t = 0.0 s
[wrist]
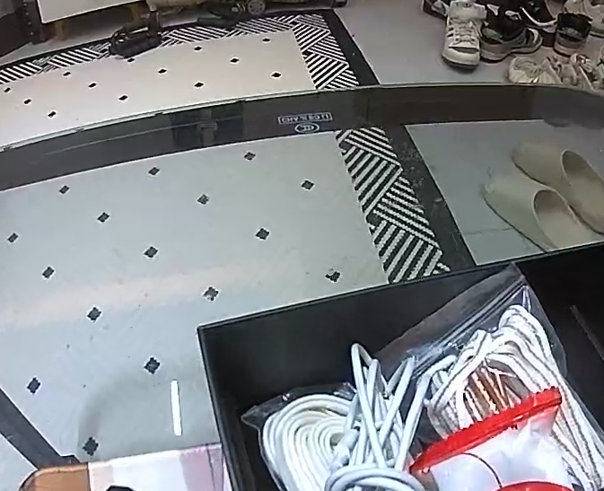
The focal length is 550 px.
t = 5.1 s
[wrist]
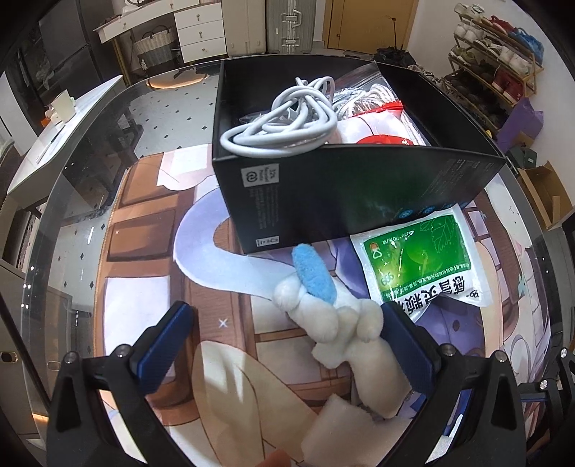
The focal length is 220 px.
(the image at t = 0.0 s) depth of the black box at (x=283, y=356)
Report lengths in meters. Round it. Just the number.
0.20
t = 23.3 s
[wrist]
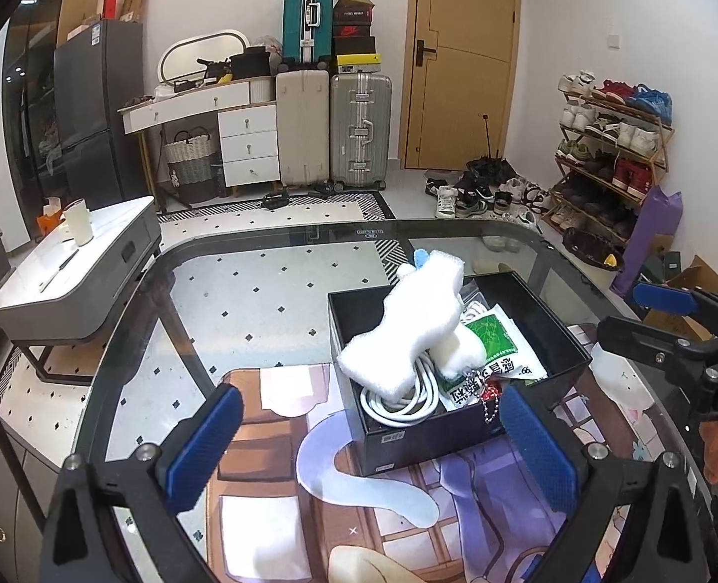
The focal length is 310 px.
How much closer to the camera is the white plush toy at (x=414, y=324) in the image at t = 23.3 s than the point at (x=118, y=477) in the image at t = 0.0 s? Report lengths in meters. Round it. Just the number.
0.06
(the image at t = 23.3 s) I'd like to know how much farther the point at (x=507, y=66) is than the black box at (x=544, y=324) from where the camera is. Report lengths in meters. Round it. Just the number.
1.50
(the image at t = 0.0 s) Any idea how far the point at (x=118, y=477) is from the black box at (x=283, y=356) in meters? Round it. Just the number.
0.10
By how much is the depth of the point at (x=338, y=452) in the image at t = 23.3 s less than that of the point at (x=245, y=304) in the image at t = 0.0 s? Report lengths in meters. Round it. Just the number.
0.63
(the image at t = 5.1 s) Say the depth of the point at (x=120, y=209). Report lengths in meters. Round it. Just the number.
0.14
